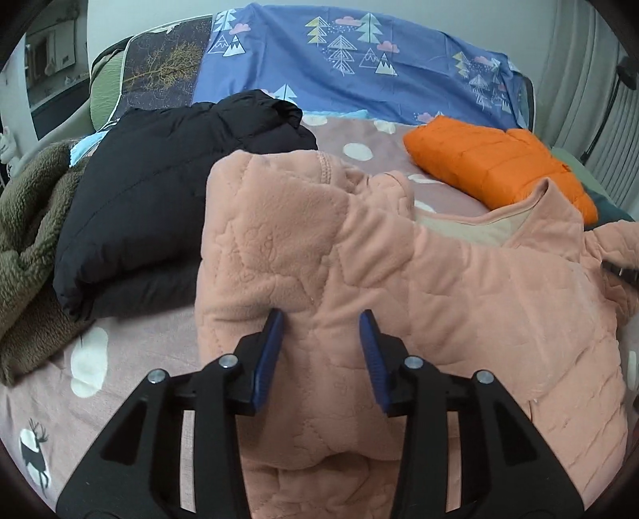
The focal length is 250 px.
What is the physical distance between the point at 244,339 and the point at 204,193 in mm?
95

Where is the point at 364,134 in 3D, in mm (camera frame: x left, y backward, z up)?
(-113, -565, 300)

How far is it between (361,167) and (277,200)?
1.295ft

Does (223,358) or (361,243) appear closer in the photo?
(223,358)

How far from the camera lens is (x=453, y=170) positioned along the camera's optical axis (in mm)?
327

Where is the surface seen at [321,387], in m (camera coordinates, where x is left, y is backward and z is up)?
(-0.001, -0.100, -0.062)

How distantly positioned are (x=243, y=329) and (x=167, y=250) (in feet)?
0.254

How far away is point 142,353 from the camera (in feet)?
0.425

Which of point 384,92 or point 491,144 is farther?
point 384,92

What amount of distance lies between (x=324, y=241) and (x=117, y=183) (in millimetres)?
147

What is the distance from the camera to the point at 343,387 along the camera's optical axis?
0.100 metres

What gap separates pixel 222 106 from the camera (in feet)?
0.636

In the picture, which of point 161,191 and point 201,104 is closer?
point 161,191

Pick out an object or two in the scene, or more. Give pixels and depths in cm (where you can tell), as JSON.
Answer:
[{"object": "folded black puffer jacket", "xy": [172, 191], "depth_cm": 12.8}, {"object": "folded orange puffer", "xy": [495, 163], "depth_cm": 26.0}, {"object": "pink quilted fleece jacket", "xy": [399, 279], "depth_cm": 12.6}, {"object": "blue tree-print sheet", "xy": [359, 60], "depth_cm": 69.0}, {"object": "olive fleece", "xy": [28, 239]}]

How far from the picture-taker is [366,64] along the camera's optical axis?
696mm

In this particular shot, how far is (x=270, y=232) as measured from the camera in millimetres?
108

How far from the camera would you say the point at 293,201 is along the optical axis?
0.369ft

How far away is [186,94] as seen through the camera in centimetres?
67.4
